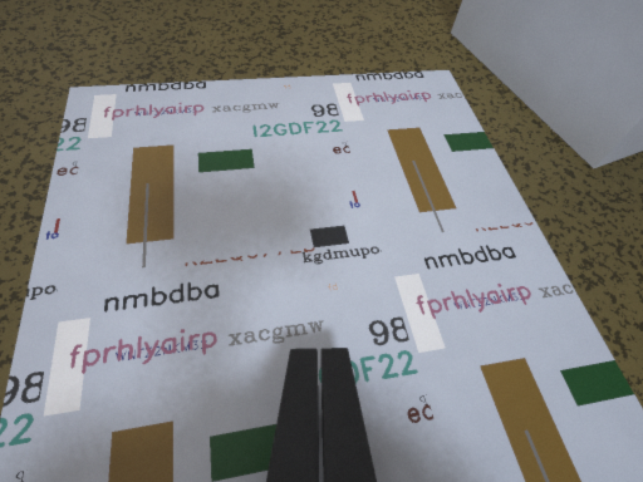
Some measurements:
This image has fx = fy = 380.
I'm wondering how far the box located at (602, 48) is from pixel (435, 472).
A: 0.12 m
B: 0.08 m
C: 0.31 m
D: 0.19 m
D
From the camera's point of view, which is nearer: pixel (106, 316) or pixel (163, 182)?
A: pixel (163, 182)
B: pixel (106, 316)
B
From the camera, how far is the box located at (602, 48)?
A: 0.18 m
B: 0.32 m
A
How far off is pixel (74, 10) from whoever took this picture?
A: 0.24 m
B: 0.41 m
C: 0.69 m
A
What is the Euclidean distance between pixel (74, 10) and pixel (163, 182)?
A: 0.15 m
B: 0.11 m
A
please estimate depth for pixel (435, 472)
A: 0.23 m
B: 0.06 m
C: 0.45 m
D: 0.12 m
D
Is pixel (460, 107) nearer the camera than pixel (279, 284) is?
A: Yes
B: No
B
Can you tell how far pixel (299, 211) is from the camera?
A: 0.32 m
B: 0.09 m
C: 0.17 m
C
